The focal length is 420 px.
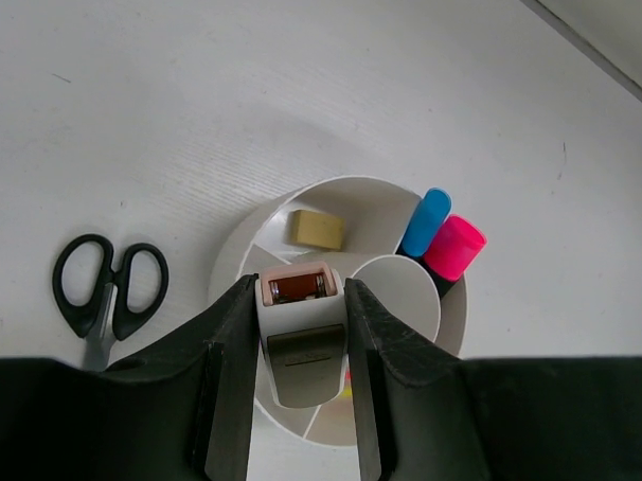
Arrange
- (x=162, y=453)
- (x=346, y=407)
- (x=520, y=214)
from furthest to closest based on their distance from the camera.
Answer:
(x=520, y=214) > (x=346, y=407) > (x=162, y=453)

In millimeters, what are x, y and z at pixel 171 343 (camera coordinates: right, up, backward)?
(-32, -22, -87)

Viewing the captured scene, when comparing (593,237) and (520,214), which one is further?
(593,237)

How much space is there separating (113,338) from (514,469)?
0.27 meters

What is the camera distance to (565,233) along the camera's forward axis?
0.44m

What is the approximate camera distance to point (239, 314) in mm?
108

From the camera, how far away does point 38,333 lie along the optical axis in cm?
23.9

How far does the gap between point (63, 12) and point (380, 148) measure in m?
0.23

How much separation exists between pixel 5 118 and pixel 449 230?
0.26m

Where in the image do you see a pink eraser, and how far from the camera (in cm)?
[298,299], 13.3 cm

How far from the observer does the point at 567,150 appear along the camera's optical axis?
0.44m

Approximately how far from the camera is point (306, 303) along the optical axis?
5.00 inches

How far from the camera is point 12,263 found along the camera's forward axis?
23.5 centimetres

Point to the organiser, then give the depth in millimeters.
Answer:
[374, 209], 260 millimeters

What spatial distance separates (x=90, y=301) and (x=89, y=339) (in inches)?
0.90

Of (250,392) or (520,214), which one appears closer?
(250,392)

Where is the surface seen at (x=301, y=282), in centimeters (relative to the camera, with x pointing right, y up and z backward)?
(-0.6, -1.3, -13.2)

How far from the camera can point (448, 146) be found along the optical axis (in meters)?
0.37

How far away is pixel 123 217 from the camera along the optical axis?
0.26m
